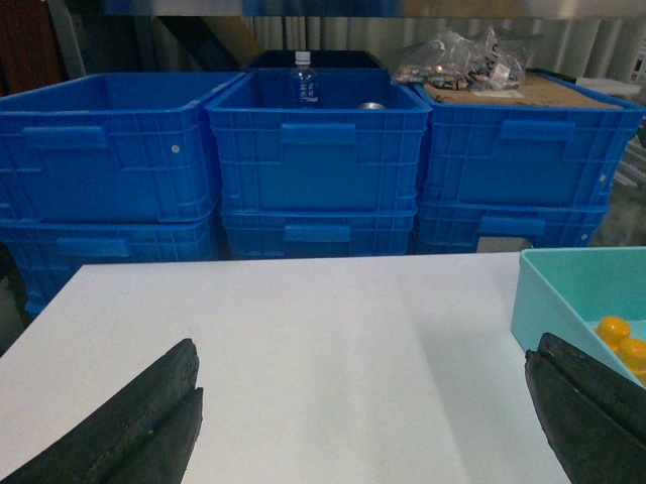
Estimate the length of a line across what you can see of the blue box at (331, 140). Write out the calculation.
True span ~ 28.7 cm
Opposite edges: (217, 140), (419, 140)
Span in the image = 419 - 217 = 202 px
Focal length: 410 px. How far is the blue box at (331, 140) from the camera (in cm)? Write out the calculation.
Depth = focal length * true span / span in the image = 410 * 28.7 / 202 = 58.3 cm
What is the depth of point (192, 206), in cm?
58.1
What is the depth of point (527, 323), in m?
0.430
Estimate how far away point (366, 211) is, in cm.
63.9
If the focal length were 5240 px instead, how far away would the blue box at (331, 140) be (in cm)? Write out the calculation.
Depth = focal length * true span / span in the image = 5240 * 28.7 / 202 = 744.5 cm
